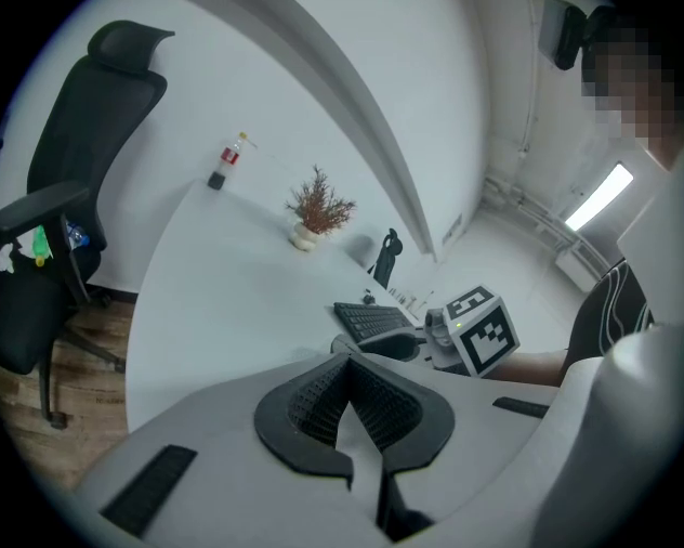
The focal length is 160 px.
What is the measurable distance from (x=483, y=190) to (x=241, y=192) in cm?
358.6

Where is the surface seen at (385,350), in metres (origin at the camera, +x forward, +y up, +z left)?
(0.231, -0.117, -0.067)

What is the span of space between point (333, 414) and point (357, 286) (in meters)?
0.573

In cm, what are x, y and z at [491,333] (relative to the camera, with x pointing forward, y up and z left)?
(11.1, -5.3, -13.5)

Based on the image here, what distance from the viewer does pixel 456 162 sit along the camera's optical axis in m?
1.202

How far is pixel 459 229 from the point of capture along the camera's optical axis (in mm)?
2514

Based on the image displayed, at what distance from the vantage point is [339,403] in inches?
3.46

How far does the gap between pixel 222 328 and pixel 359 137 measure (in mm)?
1061

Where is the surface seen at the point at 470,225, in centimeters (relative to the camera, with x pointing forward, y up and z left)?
(273.3, 98.6, -260.0)

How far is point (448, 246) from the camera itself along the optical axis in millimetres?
2690

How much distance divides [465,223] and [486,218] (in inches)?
22.34

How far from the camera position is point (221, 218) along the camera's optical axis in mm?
368

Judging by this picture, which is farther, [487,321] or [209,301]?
[209,301]

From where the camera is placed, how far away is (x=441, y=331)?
166 mm

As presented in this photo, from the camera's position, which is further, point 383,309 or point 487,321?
point 383,309

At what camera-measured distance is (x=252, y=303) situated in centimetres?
22.4

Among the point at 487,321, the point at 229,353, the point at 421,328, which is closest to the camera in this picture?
the point at 487,321

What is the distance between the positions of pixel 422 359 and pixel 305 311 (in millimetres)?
211

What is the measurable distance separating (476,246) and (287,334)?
3650 mm

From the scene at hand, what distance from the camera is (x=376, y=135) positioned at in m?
0.797

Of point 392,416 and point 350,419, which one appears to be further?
point 350,419

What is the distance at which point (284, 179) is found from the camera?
70.8cm

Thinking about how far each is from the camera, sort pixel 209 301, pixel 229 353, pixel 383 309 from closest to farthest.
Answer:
pixel 229 353, pixel 209 301, pixel 383 309
